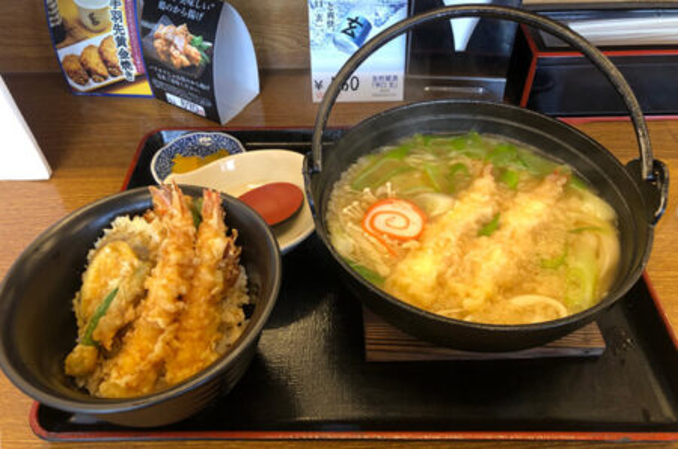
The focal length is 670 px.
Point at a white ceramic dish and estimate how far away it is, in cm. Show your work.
Position in the image: (255, 177)
Endpoints: (169, 175), (312, 217)
Span in the image = sqrt((312 - 169)^2 + (217 - 175)^2) = 149 px
True span: about 11.2 cm
Depth = focal length * true span / span in the image = 670 * 11.2 / 149 = 50.4 cm
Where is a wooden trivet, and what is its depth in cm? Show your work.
Position in the image: (424, 350)
Endpoints: (366, 344), (604, 347)
Span in the image = sqrt((604 - 366)^2 + (347 - 344)^2) = 238 px
True span: about 13.9 cm
Depth = focal length * true span / span in the image = 670 * 13.9 / 238 = 39.1 cm
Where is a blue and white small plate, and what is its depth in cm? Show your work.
Position in the image: (192, 149)
Endpoints: (151, 163), (237, 139)
Span in the image = sqrt((237 - 151)^2 + (163 - 139)^2) = 89 px
True span: about 7.0 cm
Depth = focal length * true span / span in the image = 670 * 7.0 / 89 = 52.7 cm
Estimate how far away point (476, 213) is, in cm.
41.8
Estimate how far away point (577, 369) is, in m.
0.39
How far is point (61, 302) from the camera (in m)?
0.38
